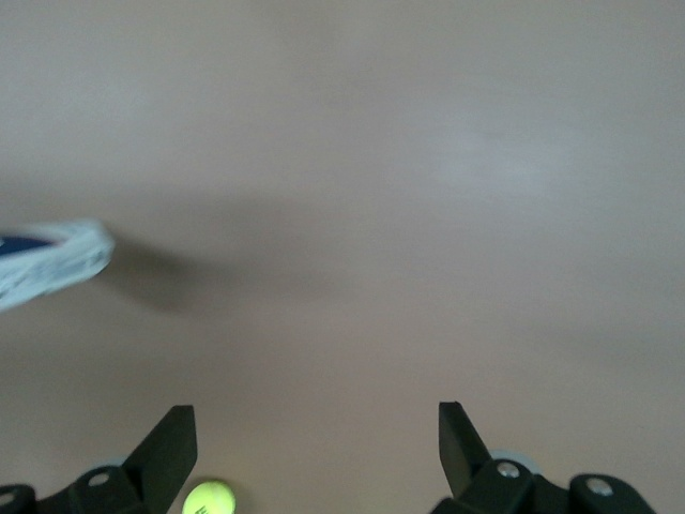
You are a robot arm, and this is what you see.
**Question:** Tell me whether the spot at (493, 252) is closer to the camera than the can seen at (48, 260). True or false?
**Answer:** false

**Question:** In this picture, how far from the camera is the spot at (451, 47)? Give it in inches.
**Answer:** 19 inches

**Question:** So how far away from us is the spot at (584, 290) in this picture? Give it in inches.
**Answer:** 21 inches

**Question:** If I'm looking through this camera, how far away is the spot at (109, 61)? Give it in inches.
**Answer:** 19 inches

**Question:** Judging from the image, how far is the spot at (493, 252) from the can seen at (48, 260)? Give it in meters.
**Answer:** 0.48 meters

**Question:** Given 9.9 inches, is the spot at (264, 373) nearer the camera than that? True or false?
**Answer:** false

